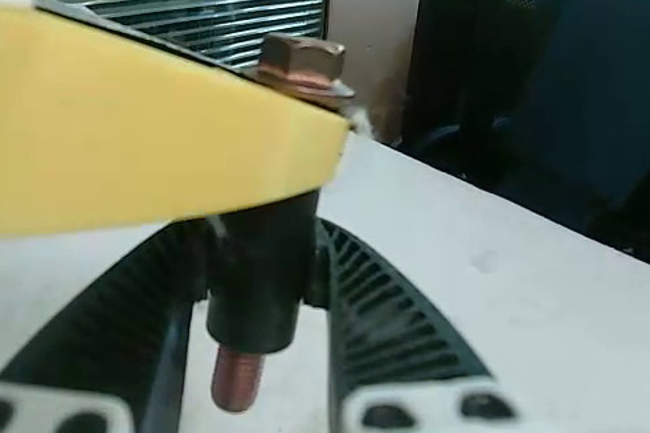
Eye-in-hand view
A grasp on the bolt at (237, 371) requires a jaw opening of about 1 centimetre.
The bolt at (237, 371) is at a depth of 13 centimetres.
